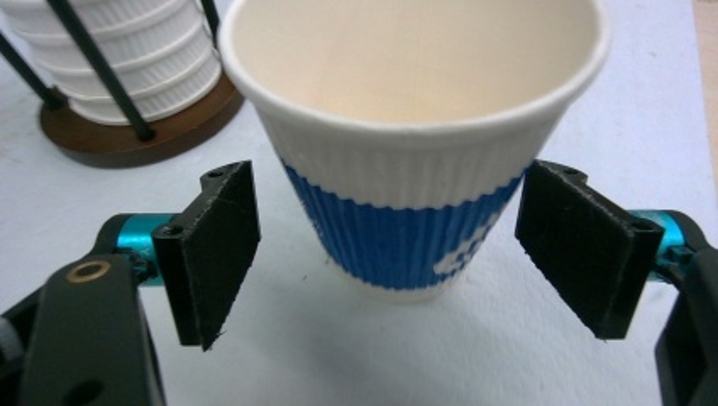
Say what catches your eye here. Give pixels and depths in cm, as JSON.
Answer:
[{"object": "cup", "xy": [415, 142], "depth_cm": 5.9}]

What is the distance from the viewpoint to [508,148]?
0.214 ft

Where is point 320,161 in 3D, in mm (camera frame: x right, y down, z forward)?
(-7, -8, 71)

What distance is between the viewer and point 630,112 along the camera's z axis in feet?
0.63

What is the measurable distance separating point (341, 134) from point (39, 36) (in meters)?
0.16

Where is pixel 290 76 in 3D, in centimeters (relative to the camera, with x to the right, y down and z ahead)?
(-1.8, -3.3, 9.7)

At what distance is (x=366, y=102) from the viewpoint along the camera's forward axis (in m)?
0.12

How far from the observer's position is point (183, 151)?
0.597 feet

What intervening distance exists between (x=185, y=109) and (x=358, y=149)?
15.5 centimetres

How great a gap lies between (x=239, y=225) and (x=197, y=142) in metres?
0.11

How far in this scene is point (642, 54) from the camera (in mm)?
225

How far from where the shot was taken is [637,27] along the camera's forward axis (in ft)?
0.80

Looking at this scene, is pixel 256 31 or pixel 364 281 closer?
pixel 256 31

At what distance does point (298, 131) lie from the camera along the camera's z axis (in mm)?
66

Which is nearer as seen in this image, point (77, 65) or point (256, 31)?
point (256, 31)

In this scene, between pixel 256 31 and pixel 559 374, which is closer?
pixel 256 31

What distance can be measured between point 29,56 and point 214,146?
17.4 centimetres

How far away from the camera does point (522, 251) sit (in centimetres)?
14.5
